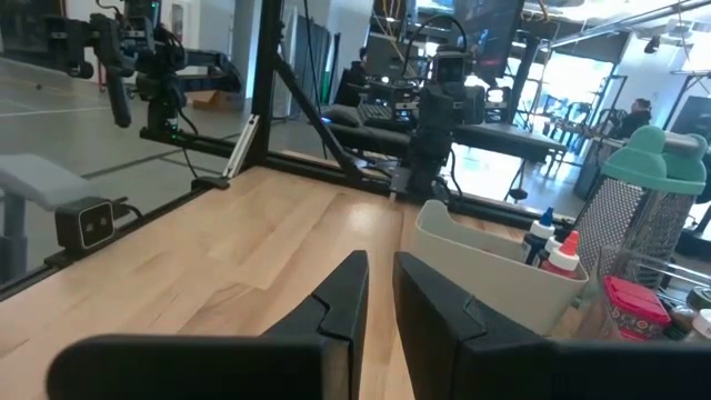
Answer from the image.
**Question:** Say whether the red cap is less than 600 mm from the pincer tips.
Options: No | Yes
**Answer:** Yes

